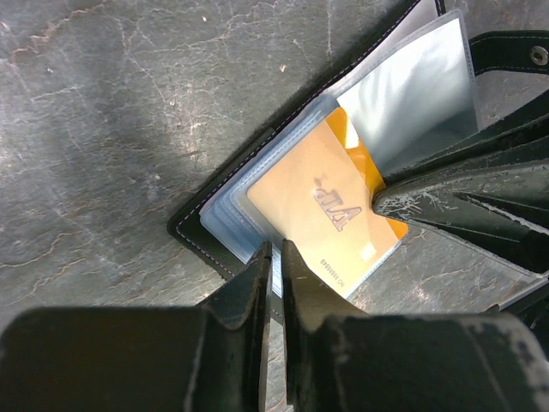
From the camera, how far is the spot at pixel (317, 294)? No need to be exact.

9 cm.

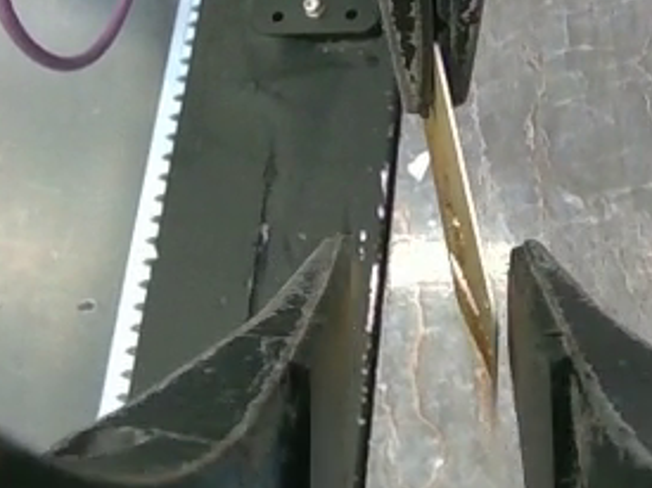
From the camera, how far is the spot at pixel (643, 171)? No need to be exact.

41 cm.

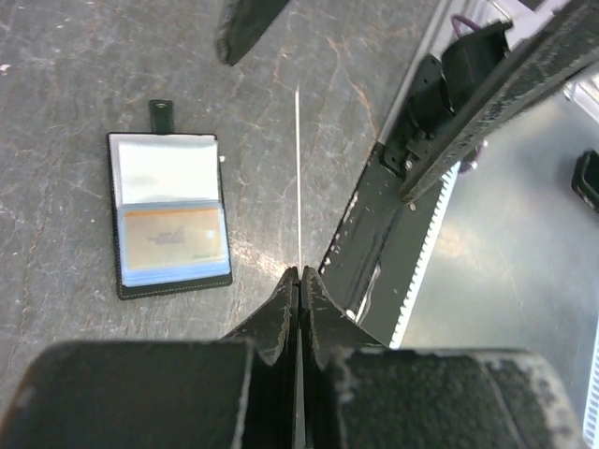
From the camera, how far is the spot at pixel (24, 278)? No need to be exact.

30 cm.

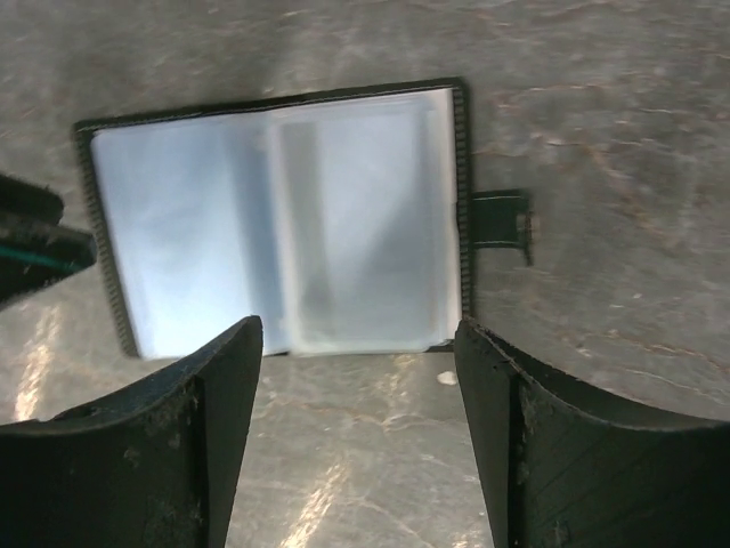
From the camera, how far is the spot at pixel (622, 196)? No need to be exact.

16 cm.

